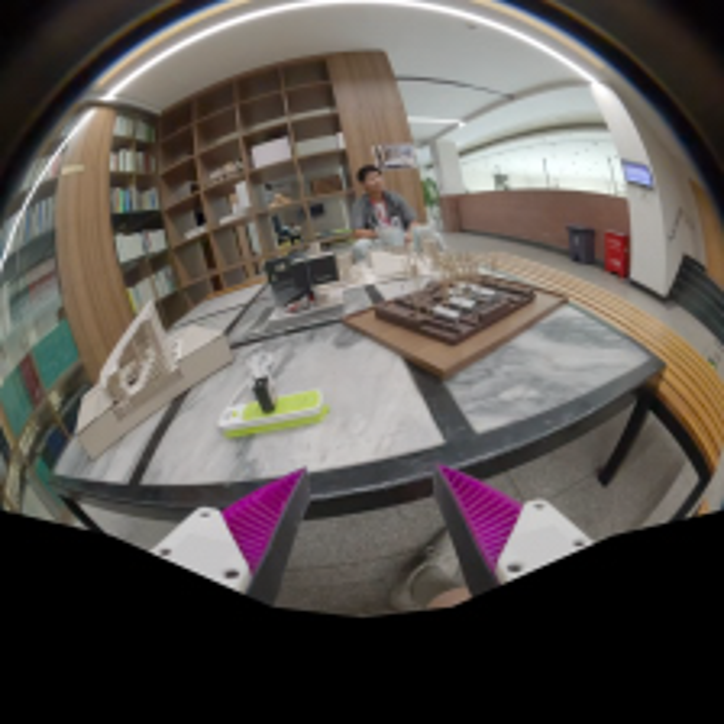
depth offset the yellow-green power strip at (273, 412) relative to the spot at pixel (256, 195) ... -2.319 m.
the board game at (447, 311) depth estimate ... 0.666 m.
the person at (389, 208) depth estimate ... 1.980 m.
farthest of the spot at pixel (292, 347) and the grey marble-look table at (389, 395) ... The spot at pixel (292, 347).
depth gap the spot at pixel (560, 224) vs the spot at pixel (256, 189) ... 0.667 m.
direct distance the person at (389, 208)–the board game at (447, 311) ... 1.696 m.
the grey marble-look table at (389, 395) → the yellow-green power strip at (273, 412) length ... 0.204 m.
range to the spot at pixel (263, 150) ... 2.298 m.
